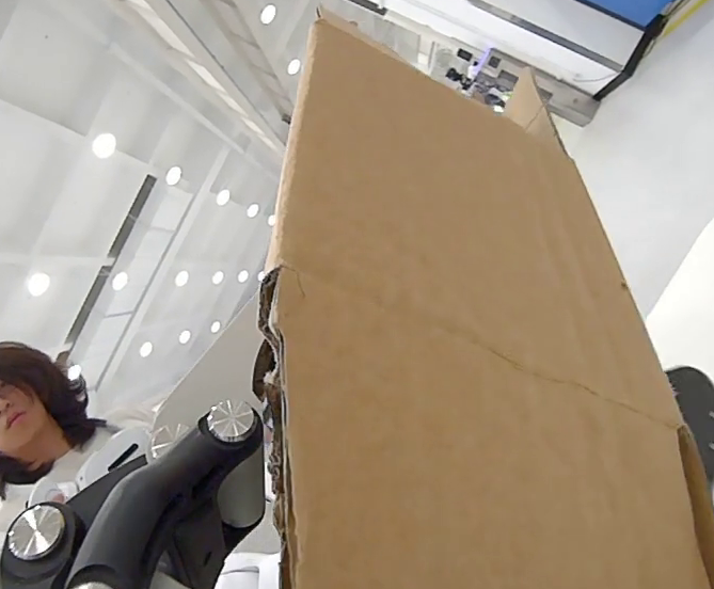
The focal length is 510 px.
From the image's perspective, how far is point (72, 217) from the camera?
4.133 metres

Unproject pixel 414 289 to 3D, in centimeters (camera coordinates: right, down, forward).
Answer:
(0.7, 0.0, 7.1)

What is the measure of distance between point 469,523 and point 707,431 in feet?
1.579

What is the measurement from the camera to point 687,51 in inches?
117.13

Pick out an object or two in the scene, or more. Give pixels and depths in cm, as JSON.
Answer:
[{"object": "carton", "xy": [447, 322], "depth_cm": 7.1}]

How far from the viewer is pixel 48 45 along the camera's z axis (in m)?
3.325

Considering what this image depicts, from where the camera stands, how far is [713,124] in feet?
7.331

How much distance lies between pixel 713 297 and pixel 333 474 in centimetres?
60.0

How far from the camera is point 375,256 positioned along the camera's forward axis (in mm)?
71

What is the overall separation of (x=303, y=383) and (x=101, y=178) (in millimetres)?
4846

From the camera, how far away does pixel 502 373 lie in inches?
2.80

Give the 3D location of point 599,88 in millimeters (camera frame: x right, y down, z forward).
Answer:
(1955, -1681, 4287)

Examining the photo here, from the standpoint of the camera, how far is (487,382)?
0.069 metres

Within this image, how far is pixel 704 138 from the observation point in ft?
7.384
